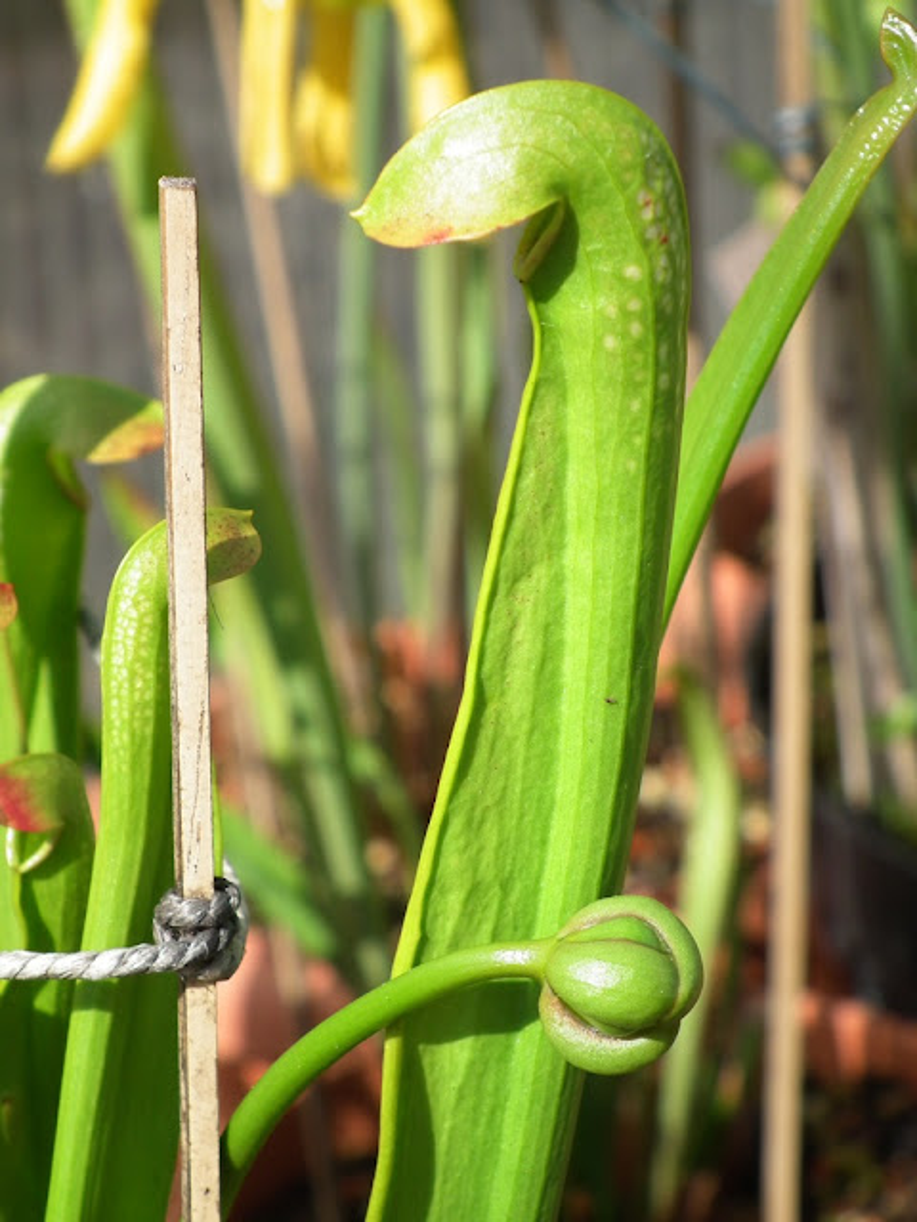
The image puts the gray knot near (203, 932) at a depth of 226mm.
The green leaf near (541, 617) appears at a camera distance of 234mm.
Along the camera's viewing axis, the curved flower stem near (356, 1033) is 224mm out.
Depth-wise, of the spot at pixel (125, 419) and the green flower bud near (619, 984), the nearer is the green flower bud near (619, 984).
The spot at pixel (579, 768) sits 233mm from the camera.
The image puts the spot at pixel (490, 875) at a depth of 236mm.
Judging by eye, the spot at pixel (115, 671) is 230mm from the camera.
